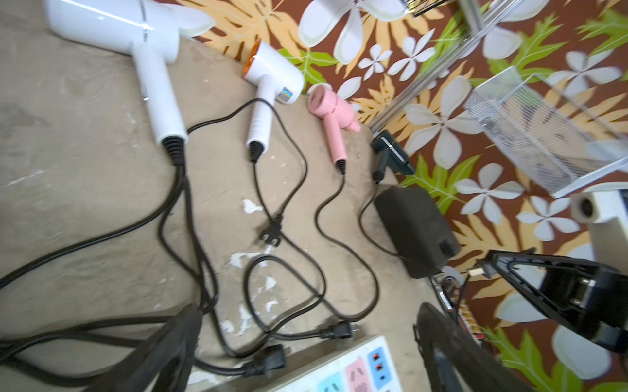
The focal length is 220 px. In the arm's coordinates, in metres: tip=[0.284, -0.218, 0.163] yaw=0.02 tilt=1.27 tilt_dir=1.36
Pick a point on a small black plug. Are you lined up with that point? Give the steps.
Small black plug: at (476, 270)
Spot straight below the gripper: (208, 357)
Gap right in the picture ≈ 0.245 m
Gap up in the picture ≈ 0.082 m
Picture right, in the arm's axes = (cos(yaw), sin(yaw)) = (cos(0.02), sin(0.02)) = (1.000, 0.020)
Picture up, in the arm's axes = (-sin(yaw), cos(yaw)) = (-0.020, 1.000)
Move = gap right × picture right + gap up × picture up = 0.245 × (1.000, 0.020) + 0.082 × (-0.020, 1.000) = (0.243, 0.087) m
Goal = tip + move = (0.284, -0.218) + (0.243, 0.087) = (0.527, -0.131) m
Length of the move = √(0.243² + 0.087²) = 0.258 m
Lined up (within 0.02 m)? 0.258 ≥ 0.02, so no
